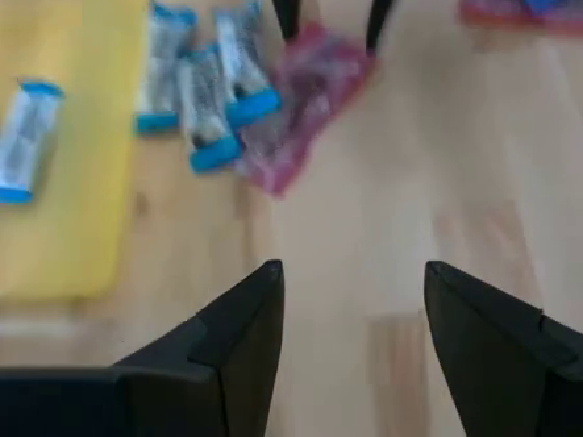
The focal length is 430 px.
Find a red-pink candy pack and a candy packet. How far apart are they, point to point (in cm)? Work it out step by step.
Red-pink candy pack: at (323, 69), depth ≈ 26.5 cm
Candy packet: at (171, 21), depth ≈ 28.8 cm
Offset across the image ≈ 11.0 cm
Depth offset = 28.8 − 26.5 = 2.3 cm
Total distance = √(offset across the image² + depth offset²) = √(11.0² + 2.3²) = 11.2 cm
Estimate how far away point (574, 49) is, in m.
0.24
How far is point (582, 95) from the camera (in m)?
0.23
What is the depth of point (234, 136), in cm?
25.6
